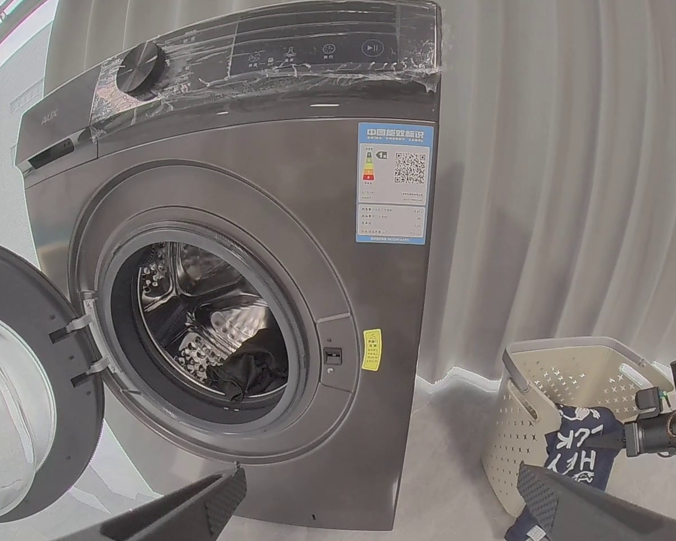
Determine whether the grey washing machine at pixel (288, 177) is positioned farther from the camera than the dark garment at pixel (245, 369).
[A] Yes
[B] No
[B] No
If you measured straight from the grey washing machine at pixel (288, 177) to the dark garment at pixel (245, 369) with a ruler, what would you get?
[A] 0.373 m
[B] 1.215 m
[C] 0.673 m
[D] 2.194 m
[A] 0.373 m
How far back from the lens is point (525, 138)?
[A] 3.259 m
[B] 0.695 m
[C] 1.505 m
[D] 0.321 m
[B] 0.695 m
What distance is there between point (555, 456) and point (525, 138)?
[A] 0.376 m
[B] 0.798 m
[B] 0.798 m
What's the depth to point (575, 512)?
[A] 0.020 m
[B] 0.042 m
[B] 0.042 m
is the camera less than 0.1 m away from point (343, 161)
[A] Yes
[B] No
[B] No
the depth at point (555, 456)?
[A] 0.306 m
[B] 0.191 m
[A] 0.306 m
